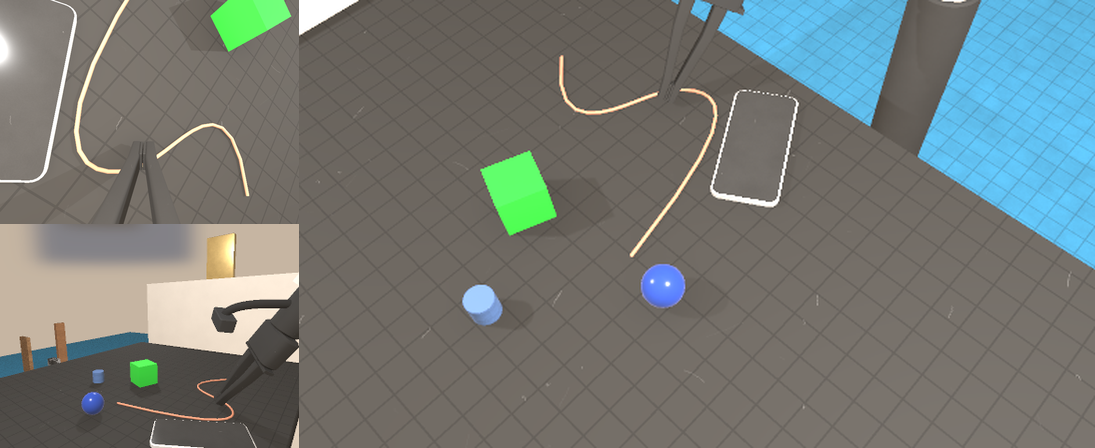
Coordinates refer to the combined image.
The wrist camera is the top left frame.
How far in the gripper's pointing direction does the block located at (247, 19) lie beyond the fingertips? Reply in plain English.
The approach depth from the fingertips to the block located at (247, 19) is about 7.7 centimeters.
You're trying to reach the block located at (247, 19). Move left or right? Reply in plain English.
Relative to the gripper, the block located at (247, 19) is on the right.
